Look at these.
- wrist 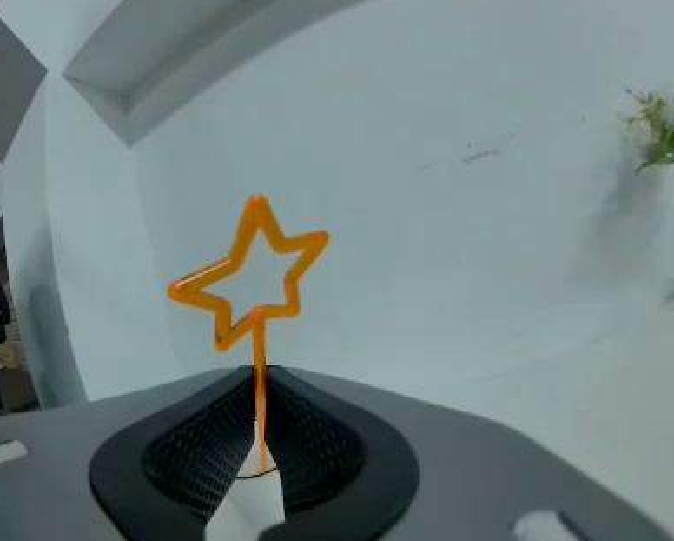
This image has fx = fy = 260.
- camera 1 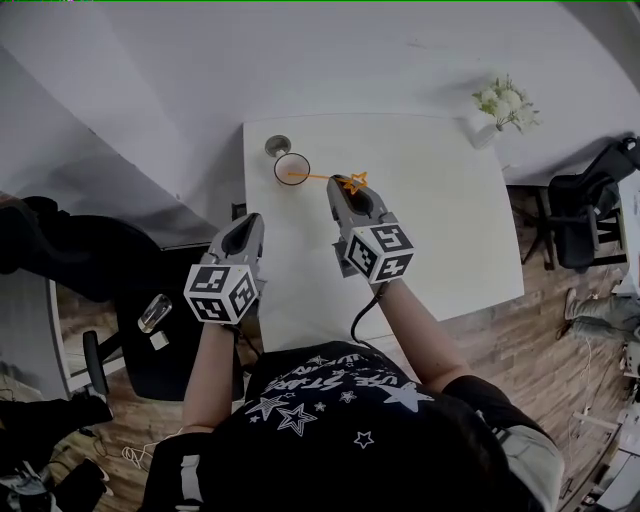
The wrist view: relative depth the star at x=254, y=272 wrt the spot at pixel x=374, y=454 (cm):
33.5
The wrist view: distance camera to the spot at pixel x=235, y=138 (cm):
36.7
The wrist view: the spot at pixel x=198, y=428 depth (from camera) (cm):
6.2
